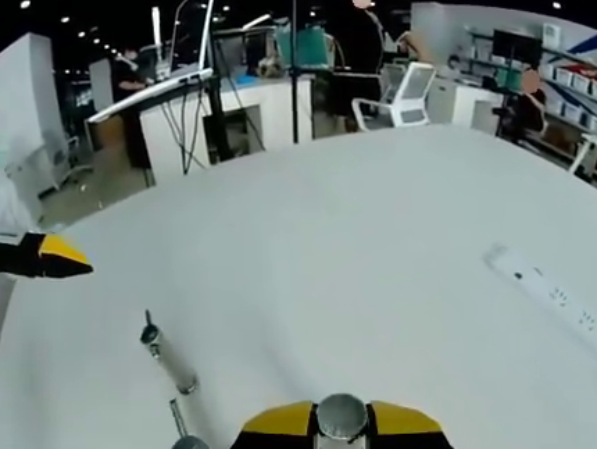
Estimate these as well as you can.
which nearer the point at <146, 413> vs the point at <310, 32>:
The point at <146, 413>.
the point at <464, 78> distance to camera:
337.9 centimetres.
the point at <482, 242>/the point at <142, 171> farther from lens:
The point at <142, 171>.
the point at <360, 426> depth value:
8.5 centimetres.
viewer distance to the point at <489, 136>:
71.7 centimetres.
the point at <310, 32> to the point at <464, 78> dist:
316.4 centimetres.
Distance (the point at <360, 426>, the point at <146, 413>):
15.9 centimetres.
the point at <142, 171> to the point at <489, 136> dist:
303.5 centimetres.
